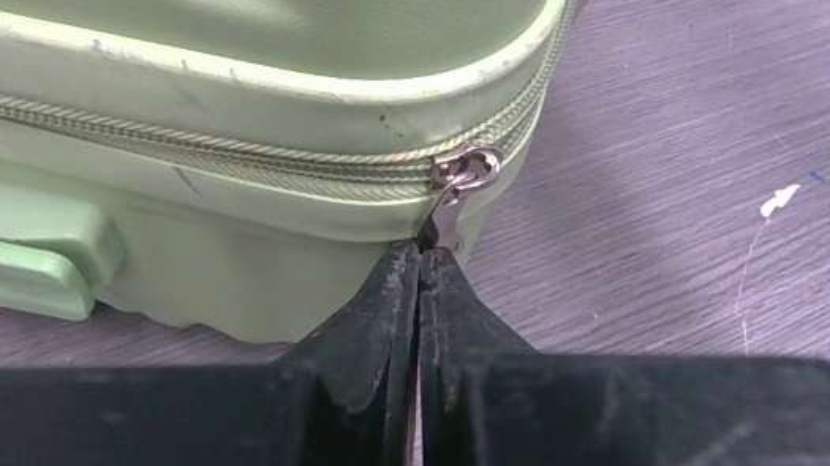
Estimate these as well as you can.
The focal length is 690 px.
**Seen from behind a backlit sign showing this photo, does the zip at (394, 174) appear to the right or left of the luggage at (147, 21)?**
Left

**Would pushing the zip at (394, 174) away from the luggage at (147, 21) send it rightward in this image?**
Yes

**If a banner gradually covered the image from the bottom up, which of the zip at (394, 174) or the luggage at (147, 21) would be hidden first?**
The zip

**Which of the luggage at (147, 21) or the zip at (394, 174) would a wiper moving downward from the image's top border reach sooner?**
The luggage

